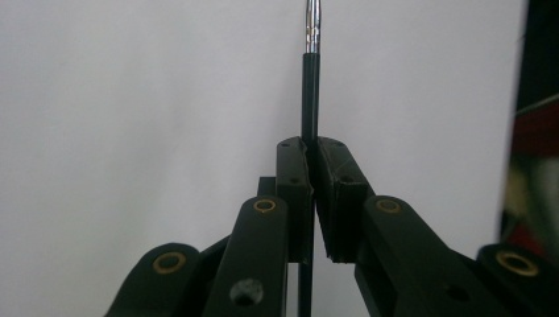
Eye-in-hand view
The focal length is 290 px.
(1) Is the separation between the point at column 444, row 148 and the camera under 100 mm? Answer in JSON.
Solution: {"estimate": false}
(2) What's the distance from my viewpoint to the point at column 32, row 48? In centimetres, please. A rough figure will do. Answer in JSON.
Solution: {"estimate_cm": 16}
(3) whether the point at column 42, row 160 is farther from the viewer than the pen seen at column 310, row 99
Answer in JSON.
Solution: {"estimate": true}
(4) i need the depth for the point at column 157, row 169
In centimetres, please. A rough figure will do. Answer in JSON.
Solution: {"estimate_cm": 17}
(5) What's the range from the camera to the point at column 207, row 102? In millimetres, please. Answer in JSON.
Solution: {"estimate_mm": 177}
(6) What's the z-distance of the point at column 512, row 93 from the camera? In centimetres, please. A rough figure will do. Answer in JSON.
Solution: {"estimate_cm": 24}
